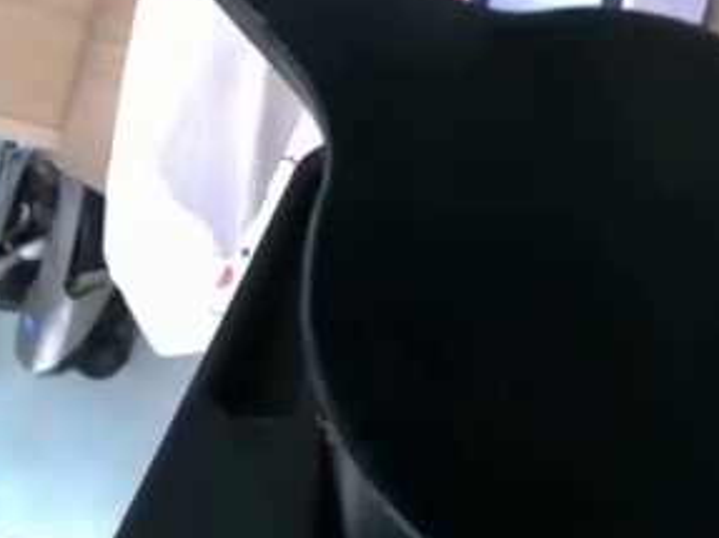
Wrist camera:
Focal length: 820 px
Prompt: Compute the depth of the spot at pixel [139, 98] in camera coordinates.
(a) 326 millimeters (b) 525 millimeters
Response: b

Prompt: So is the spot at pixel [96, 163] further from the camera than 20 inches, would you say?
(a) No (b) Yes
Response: b

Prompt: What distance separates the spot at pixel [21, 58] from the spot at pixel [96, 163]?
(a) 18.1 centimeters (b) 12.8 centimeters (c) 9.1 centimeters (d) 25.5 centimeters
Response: b

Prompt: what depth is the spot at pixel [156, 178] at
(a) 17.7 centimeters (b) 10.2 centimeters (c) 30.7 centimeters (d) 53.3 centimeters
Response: d

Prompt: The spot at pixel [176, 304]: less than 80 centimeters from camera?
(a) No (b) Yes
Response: b

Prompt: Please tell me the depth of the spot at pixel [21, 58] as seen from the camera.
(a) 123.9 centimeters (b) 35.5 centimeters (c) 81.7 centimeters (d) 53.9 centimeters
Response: c

